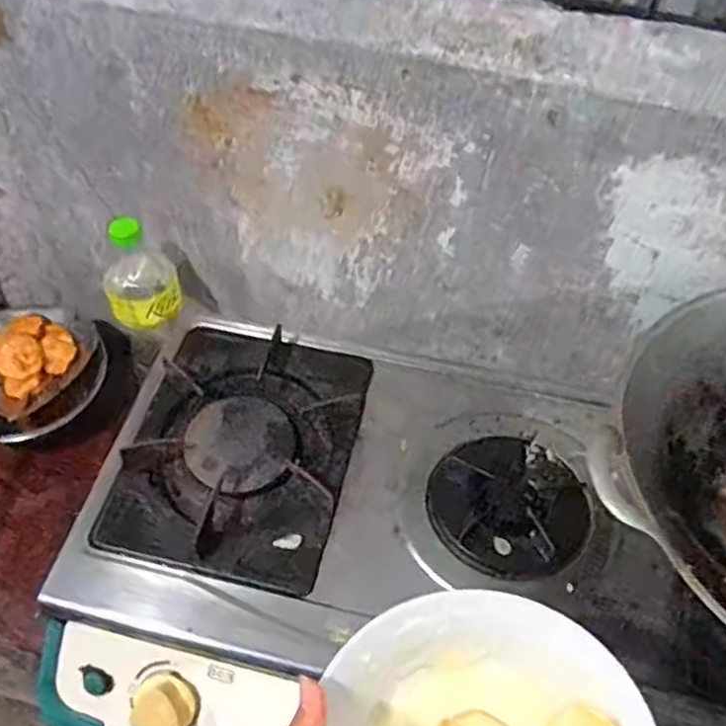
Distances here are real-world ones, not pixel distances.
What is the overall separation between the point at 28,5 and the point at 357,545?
1.787 feet

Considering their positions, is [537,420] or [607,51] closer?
[607,51]

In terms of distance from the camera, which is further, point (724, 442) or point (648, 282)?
point (648, 282)

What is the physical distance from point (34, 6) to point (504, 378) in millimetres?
541

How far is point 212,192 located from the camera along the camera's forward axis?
745 millimetres

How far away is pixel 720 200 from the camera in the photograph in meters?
0.61

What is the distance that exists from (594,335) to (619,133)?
0.21m

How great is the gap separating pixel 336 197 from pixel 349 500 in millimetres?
290

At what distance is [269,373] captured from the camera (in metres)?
0.69

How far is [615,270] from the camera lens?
687 millimetres

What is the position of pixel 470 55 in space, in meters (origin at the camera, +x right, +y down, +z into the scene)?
(0.080, -0.229, 0.588)

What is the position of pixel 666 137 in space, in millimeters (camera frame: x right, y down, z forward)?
(228, -166, 588)

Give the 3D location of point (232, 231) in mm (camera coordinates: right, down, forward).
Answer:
(-141, -134, 779)

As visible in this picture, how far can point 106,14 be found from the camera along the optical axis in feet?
2.09

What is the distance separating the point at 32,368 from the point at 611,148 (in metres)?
0.65

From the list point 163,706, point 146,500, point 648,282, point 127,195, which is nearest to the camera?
point 163,706

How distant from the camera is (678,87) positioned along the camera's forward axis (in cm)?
57.1

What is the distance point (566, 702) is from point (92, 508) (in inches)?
16.68

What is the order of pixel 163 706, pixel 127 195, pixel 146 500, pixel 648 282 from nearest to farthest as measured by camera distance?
1. pixel 163 706
2. pixel 146 500
3. pixel 648 282
4. pixel 127 195

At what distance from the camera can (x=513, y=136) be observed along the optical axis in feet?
2.03

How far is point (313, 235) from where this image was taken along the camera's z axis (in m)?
0.75

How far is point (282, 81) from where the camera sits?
0.64m
